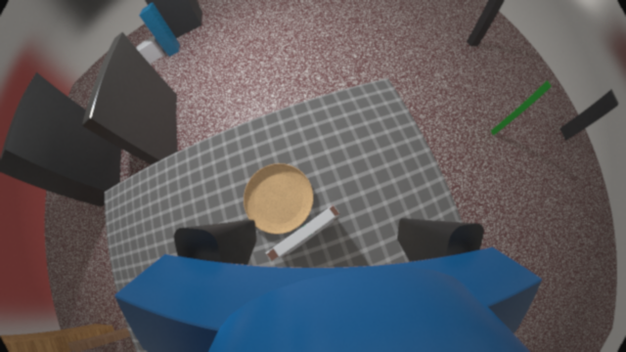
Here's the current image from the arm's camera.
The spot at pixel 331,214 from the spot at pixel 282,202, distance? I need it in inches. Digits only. 5.8
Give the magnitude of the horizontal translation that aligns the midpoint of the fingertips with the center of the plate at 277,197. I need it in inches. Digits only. 5.5
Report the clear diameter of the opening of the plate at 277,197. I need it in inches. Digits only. 6.1
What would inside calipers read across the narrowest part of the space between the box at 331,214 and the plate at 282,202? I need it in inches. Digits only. 0.6
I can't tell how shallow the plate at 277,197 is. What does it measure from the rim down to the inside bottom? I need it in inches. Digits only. 0.5
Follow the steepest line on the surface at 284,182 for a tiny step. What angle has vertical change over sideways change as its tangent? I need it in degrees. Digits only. 0
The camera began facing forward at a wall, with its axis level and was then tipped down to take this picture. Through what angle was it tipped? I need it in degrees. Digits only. 73
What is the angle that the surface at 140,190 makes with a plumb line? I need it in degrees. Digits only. 90
